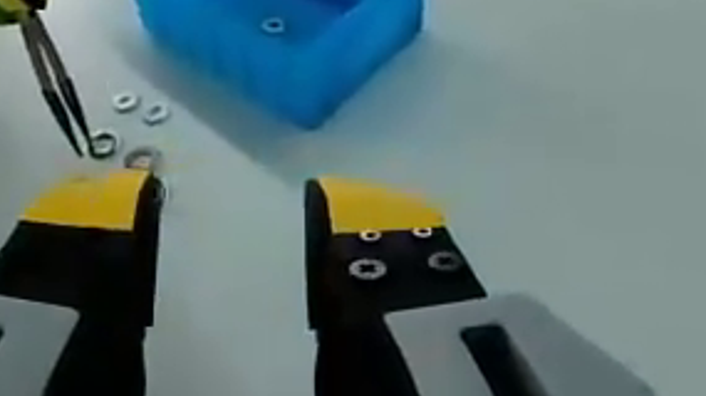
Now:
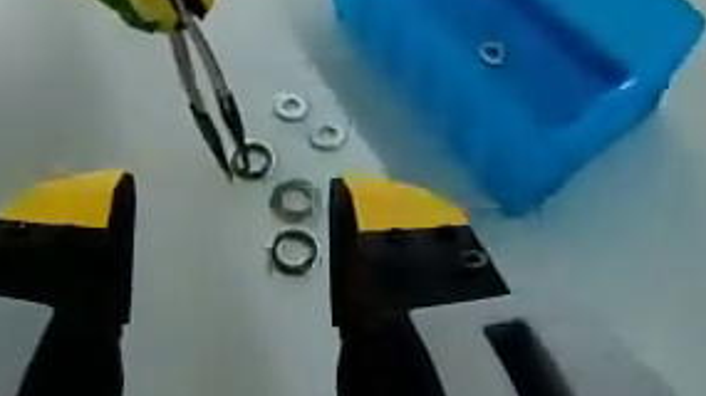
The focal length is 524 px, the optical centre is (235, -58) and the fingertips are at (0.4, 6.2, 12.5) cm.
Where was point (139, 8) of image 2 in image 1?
[2, 4]
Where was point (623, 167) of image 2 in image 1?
[400, 76]
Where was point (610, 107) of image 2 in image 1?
[350, 29]
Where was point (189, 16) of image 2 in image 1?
[33, 10]
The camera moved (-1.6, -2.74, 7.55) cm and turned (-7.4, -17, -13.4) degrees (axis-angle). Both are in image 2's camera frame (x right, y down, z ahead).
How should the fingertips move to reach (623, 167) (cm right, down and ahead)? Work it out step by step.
In image 1: (400, 76)
Lens distortion: too large to triangulate
Depth by eye ≈ 16.2 cm
Right of the camera ≈ 16.5 cm
Down from the camera ≈ 9.6 cm
From the fingertips = (right, down, depth) − fingertips = (16.5, 9.6, 16.2) − (0.4, 6.2, 12.5) = (16.1, 3.4, 3.7) cm
If I closed now, would that point be between the fingertips? no
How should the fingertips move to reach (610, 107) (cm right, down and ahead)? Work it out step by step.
In image 1: (350, 29)
Lens distortion: too large to triangulate
Depth by eye ≈ 13.7 cm
Right of the camera ≈ 12.7 cm
Down from the camera ≈ 5.6 cm
From the fingertips = (right, down, depth) − fingertips = (12.7, 5.6, 13.7) − (0.4, 6.2, 12.5) = (12.3, -0.6, 1.2) cm
If I closed now, would that point be between the fingertips? no
